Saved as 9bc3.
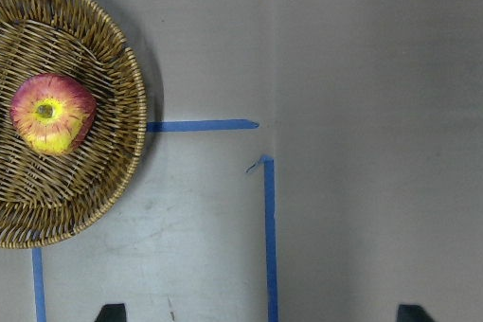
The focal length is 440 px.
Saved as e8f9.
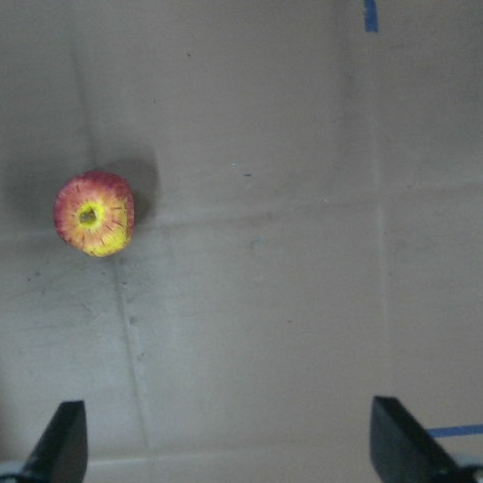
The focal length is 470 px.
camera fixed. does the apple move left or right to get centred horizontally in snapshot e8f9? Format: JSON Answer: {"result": "right"}
